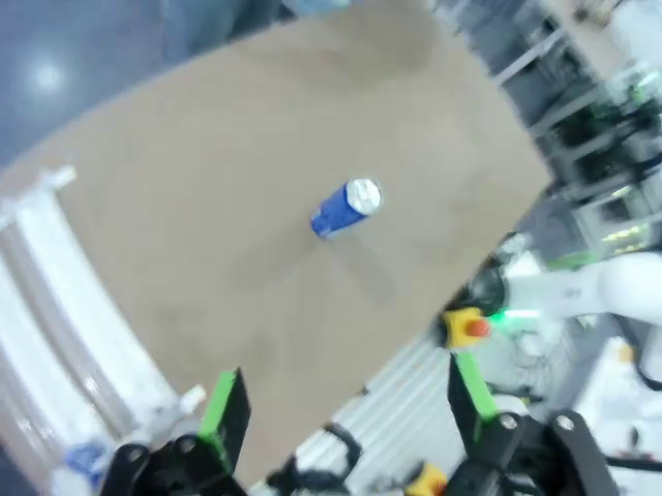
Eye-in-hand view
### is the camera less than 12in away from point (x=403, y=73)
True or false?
false

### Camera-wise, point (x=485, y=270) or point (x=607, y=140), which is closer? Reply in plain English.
Between point (x=485, y=270) and point (x=607, y=140), the one closer to the camera is point (x=485, y=270).

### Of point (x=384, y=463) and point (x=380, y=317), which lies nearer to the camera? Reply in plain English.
Between point (x=384, y=463) and point (x=380, y=317), the one more in the foreground is point (x=380, y=317).

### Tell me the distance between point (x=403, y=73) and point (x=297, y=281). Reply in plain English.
The Euclidean distance from point (x=403, y=73) to point (x=297, y=281) measures 19.2in.

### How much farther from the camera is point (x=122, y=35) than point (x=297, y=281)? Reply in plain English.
The depth of point (x=122, y=35) exceeds that of point (x=297, y=281) by 31.2in.

